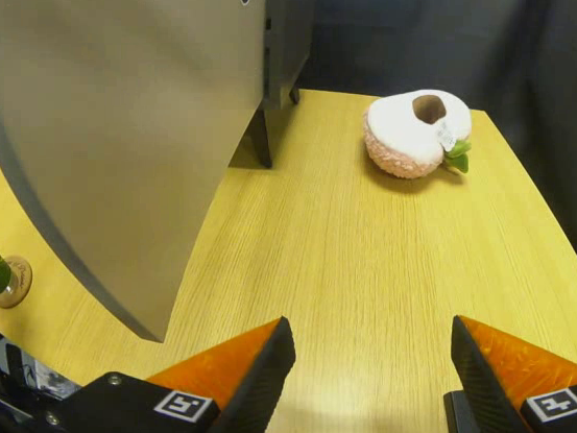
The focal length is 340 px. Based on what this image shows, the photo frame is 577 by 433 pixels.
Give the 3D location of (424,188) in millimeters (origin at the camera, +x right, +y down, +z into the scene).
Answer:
(183, -42, 422)

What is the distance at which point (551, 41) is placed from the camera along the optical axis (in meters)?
0.523

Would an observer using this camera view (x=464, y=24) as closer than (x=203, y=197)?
No

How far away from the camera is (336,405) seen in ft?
0.750

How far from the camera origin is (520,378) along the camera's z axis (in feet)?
0.259

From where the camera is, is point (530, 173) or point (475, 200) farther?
point (530, 173)

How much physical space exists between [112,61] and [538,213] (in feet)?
1.625

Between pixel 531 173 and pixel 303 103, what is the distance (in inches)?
25.14

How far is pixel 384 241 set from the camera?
35.9 cm

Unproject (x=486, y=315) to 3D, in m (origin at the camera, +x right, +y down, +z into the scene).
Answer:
(0.184, 0.118, 0.271)

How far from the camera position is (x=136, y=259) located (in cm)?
15.4

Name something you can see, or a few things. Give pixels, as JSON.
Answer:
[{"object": "coaster", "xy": [18, 282]}]

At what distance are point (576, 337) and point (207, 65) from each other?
1.424 feet

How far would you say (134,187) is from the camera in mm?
149

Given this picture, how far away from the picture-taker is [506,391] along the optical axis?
0.245 ft

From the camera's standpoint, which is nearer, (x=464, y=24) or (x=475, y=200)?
(x=475, y=200)

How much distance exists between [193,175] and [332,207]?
0.223 m

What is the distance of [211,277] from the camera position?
0.340 metres
